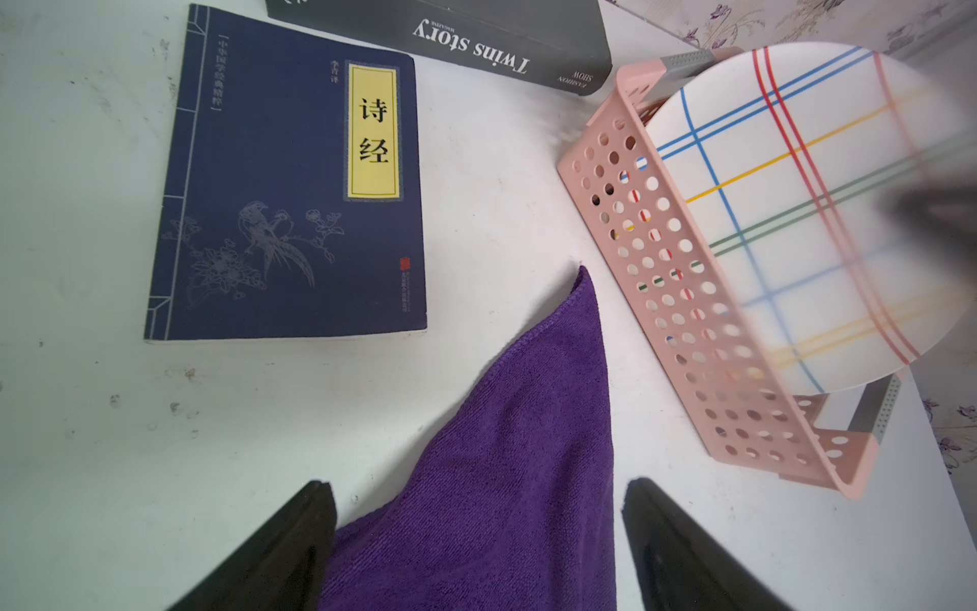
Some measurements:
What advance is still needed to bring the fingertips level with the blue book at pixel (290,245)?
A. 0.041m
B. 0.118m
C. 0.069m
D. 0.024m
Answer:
B
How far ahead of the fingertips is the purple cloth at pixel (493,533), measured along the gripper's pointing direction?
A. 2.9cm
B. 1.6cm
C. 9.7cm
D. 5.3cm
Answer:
D
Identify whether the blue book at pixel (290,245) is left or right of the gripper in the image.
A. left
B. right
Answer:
A
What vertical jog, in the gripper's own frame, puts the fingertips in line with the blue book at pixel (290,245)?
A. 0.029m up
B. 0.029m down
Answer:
A
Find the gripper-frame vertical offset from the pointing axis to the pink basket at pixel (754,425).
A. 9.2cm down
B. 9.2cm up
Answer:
A
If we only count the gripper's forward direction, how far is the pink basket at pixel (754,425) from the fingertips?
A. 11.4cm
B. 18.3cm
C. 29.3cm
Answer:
A
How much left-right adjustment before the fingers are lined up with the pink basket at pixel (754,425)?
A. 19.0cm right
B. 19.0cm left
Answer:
A
